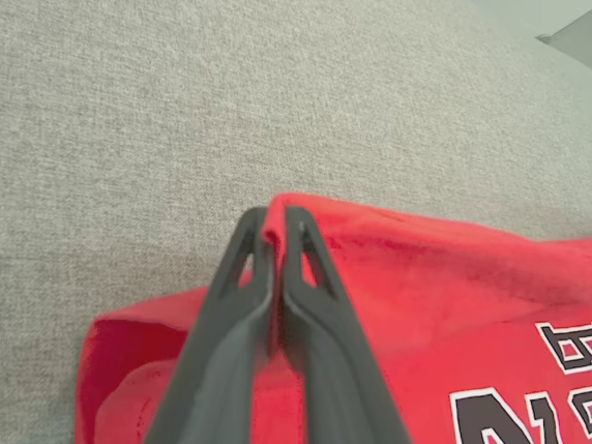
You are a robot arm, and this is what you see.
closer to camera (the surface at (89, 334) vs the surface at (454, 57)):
The surface at (89, 334)
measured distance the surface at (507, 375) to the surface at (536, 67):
31 cm
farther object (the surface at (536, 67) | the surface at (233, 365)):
The surface at (536, 67)
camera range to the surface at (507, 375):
24 cm
